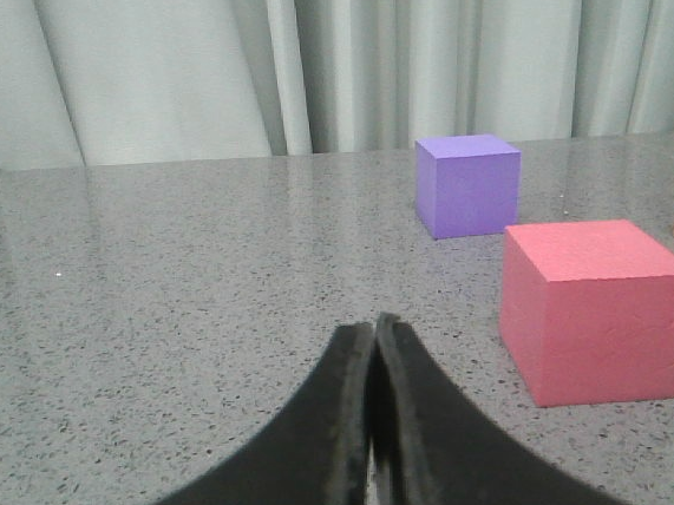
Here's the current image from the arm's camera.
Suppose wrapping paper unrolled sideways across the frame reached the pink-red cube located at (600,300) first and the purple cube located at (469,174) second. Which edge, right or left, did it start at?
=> right
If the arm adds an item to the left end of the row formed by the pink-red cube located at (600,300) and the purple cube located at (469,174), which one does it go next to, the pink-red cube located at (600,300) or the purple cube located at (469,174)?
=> the purple cube
